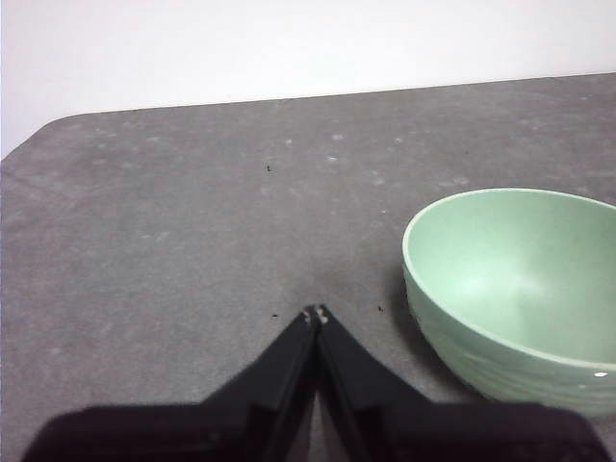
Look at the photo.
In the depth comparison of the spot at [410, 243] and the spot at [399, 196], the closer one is the spot at [410, 243].
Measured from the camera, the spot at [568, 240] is 283 millimeters away.
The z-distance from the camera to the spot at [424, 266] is 265 millimeters.
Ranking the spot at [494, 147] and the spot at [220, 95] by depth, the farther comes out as the spot at [220, 95].
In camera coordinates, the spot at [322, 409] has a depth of 116 millimeters.
